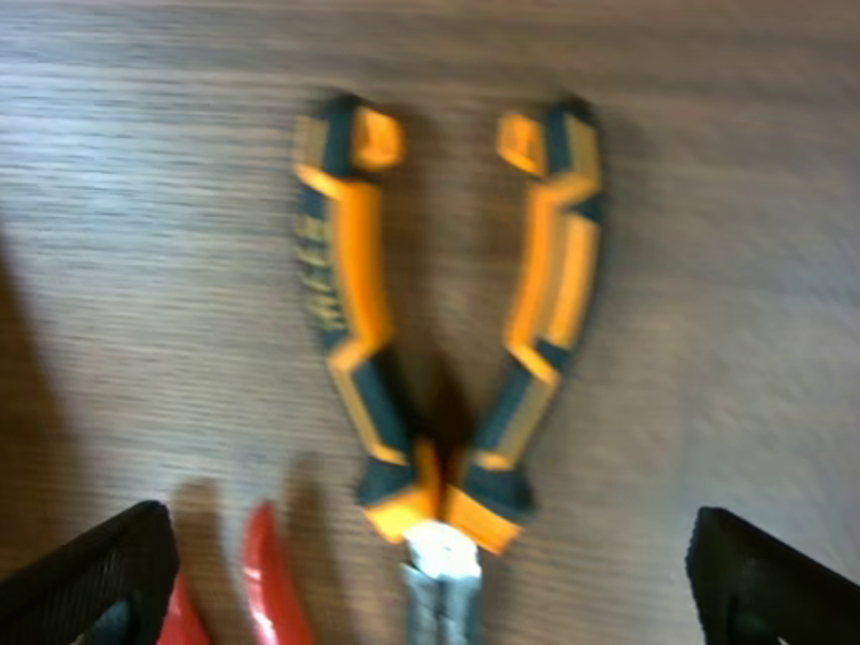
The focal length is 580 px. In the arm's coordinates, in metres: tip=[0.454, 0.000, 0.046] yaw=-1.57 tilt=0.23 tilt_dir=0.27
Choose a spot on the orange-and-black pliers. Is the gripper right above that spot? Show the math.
Orange-and-black pliers: pixel (457, 511)
Where the gripper would land: (447, 410)
Gap right in the image: about 0.003 m
Gap up in the image: about -0.019 m
Image right, in the arm's axes = (cos(yaw), sin(yaw)) = (cos(-1.57), sin(-1.57)) = (0.001, -1.000)
Image up, in the arm's axes = (-sin(yaw), cos(yaw)) = (1.000, 0.001)
Move = gap right * image right + gap up * image up = 0.003 * (0.001, -1.000) + (-0.019) * (1.000, 0.001) = (-0.019, -0.003) m
Target = tip + move = (0.454, 0.000) + (-0.019, -0.003) = (0.435, -0.003) m
Length of the move = sqrt((-0.019)^2 + (-0.003)^2) = 0.019 m
Lined up (within 0.02 m)? 0.019 < 0.02, so yes
